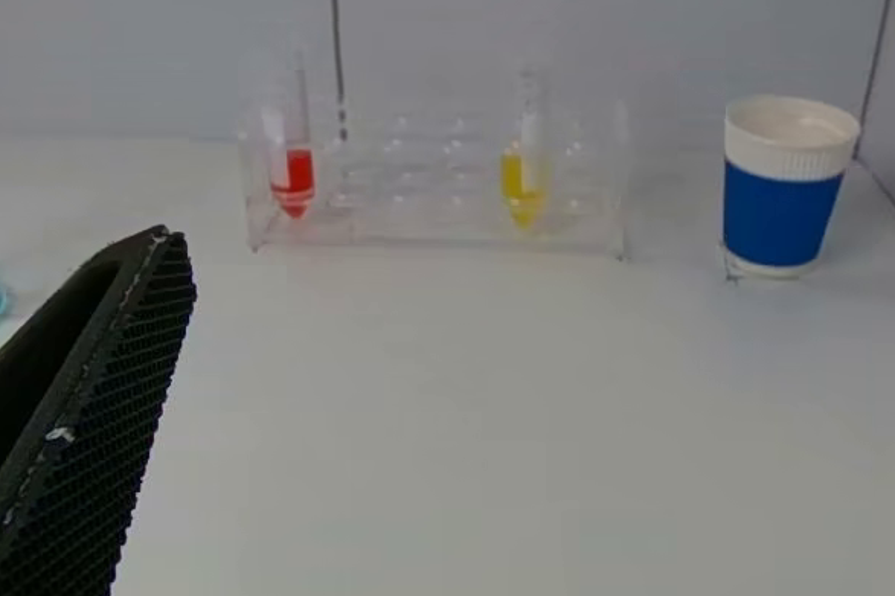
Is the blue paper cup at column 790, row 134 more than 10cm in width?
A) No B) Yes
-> A
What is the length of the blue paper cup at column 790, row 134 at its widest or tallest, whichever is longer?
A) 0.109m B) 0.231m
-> A
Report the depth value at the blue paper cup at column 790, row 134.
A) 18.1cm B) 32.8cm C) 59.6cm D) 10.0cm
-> C
